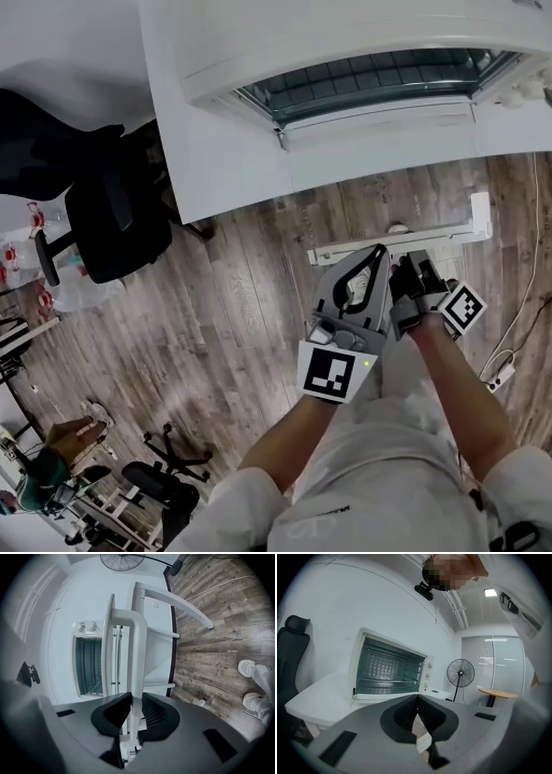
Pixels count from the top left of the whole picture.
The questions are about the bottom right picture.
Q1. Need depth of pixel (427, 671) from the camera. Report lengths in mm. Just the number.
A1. 384

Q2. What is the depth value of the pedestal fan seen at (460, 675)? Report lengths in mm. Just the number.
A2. 1489

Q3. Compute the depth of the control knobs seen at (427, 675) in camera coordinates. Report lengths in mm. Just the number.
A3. 384

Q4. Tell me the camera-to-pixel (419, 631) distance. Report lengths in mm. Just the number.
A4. 979

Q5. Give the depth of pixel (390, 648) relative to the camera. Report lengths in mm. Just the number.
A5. 279

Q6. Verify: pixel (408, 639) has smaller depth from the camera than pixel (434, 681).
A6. Yep.

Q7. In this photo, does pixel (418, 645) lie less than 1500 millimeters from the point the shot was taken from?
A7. Yep.

